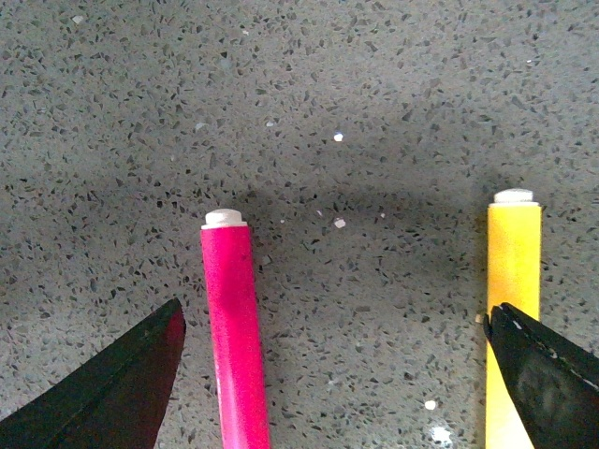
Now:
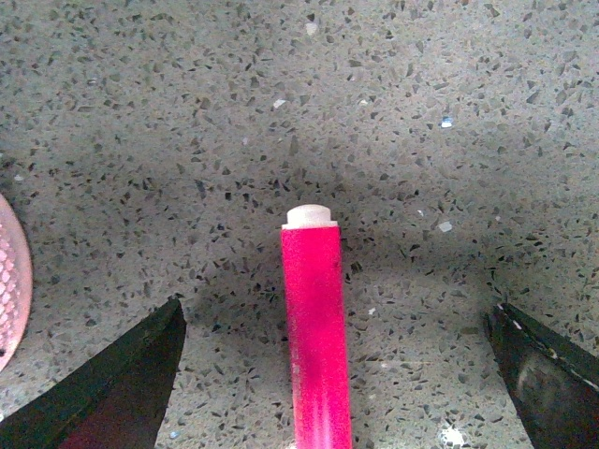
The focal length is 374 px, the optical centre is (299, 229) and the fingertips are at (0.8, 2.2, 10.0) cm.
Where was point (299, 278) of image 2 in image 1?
[216, 269]
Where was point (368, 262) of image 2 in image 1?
[277, 255]
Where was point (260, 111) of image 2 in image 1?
[184, 133]
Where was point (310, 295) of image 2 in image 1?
[225, 283]
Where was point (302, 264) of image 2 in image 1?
[218, 258]
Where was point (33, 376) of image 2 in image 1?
out of view
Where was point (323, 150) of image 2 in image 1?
[237, 163]
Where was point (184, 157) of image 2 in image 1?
[122, 173]
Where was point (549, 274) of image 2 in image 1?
[426, 260]
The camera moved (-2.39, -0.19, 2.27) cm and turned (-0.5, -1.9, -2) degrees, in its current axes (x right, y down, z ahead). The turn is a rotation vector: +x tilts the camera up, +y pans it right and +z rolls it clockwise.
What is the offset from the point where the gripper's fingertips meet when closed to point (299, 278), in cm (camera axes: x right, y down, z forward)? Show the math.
Same point in image 1: (216, 269)
Lens distortion: small
Corrected for the turn = (216, 269) rotated by (0.5, 1.9, 2) degrees = (228, 263)
Parallax in x = 228 − 299 = -71 px
Pixels from centre = 228 − 299 = -71 px
Depth = (focal length × move right − pixels from centre × move ahead) / parallax = (374 × (-2.39) − (-71) × 2.27) / (-71) = (-893.86 − (-161.17)) / (-71) = -732.69 / (-71) = 10.3 cm
Right of the camera = (x − centre x) × depth / focal length = (299 − 299) × 10.3 / 374 = 0.0 cm
Down from the camera = (y − centre y) × depth / focal length = (278 − 229) × 10.3 / 374 = 1.3 cm
From the fingertips = (right, down, depth) − fingertips = (0.0, 1.3, 10.3) − (0.8, 2.2, 10.0) = (-0.8, -0.9, 0.3) cm
Between the fingers? maybe
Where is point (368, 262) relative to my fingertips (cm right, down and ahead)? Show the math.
Same point in image 1: (277, 255)
Lens distortion: small
Corrected for the turn = (277, 255) rotated by (0.5, 1.9, 2) degrees = (289, 251)
Parallax in x = 289 − 368 = -79 px
Pixels from centre = 289 − 299 = -10 px
Depth = (focal length × move right − pixels from centre × move ahead) / parallax = (374 × (-2.39) − (-10) × 2.27) / (-79) = (-893.86 − (-22.7)) / (-79) = -871.16 / (-79) = 11.0 cm
Right of the camera = (x − centre x) × depth / focal length = (368 − 299) × 11.0 / 374 = 2.0 cm
Down from the camera = (y − centre y) × depth / focal length = (262 − 229) × 11.0 / 374 = 1.0 cm
From the fingertips = (right, down, depth) − fingertips = (2.0, 1.0, 11.0) − (0.8, 2.2, 10.0) = (1.2, -1.2, 1.0) cm
Between the fingers? maybe
